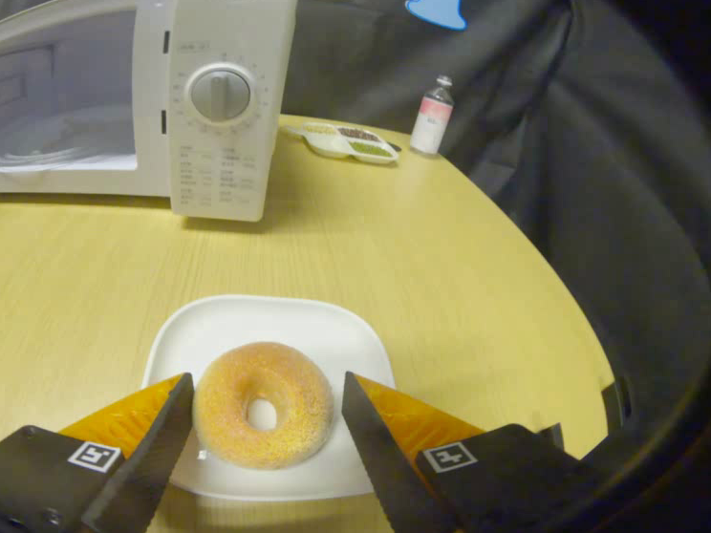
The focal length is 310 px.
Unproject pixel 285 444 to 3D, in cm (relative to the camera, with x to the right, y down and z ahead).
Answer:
(-2.5, 9.2, 11.5)

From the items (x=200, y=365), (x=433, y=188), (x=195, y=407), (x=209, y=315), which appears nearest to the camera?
(x=195, y=407)

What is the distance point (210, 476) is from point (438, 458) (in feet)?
0.37

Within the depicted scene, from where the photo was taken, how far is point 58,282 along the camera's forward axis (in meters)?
0.15

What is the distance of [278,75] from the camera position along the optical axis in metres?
0.16

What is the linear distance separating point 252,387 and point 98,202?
28.2 cm

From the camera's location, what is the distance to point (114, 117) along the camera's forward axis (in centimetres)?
23.2

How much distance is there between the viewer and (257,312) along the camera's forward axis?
7.80 inches

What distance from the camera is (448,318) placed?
0.840ft

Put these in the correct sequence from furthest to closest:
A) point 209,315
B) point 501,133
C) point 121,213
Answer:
point 501,133 > point 121,213 > point 209,315

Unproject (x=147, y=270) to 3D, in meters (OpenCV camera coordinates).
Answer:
(-0.158, 0.006, 0.197)

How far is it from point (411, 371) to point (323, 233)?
0.17 m

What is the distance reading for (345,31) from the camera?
0.47 m

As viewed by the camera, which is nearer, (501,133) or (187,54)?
(187,54)

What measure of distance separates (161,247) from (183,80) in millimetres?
156

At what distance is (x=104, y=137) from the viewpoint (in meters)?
0.24

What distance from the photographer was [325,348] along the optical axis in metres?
0.19

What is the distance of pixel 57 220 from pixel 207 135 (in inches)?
7.89

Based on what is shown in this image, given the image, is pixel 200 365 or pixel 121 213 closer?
pixel 200 365

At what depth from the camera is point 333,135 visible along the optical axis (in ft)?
1.62

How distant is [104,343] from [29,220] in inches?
8.46

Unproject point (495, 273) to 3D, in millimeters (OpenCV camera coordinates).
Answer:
(166, 11, 334)

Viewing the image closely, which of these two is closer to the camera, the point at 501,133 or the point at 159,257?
the point at 159,257
